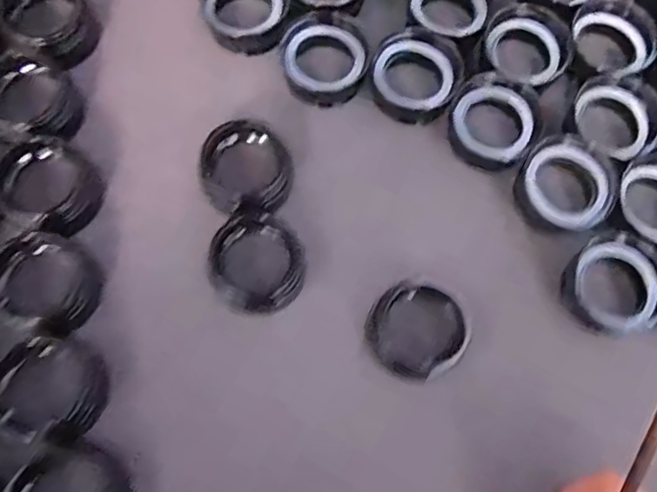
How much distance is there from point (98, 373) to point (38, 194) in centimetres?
13.2

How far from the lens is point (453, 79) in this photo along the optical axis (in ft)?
1.398

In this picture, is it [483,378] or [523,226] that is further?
[523,226]

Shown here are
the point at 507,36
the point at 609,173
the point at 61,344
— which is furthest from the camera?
the point at 507,36

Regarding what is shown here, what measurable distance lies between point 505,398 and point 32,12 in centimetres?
44.8

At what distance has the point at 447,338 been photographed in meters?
0.376

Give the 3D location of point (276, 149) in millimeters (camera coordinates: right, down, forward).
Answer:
(-37, -70, 414)

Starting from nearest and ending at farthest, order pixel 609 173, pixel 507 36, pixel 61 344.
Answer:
pixel 61 344, pixel 609 173, pixel 507 36

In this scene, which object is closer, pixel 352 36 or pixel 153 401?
pixel 153 401

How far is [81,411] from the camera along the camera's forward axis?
367 mm

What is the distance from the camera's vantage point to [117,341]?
39.3 cm

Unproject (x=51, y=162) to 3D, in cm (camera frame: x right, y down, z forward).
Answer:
(-19.3, -5.9, 40.5)

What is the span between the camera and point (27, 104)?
428 millimetres

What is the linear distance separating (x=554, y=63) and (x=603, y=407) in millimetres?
258

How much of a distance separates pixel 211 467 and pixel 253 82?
0.287 m

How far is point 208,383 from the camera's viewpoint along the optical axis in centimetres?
39.6

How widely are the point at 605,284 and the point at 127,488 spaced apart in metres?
0.346

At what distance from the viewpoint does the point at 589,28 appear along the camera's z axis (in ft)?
1.506

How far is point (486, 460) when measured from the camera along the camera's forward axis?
0.374 metres

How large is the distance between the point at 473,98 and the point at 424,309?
16.4 centimetres

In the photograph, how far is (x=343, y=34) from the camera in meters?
0.428

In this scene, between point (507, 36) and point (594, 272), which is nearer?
point (594, 272)

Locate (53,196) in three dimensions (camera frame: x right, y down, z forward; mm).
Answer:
(-192, -35, 406)
